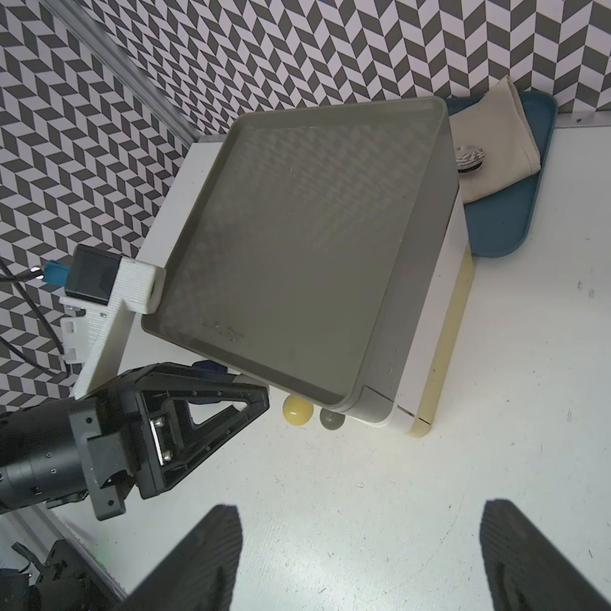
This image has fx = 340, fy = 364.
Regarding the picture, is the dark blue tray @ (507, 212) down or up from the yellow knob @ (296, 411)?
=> up
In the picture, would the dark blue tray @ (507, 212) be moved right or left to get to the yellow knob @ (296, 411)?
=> left
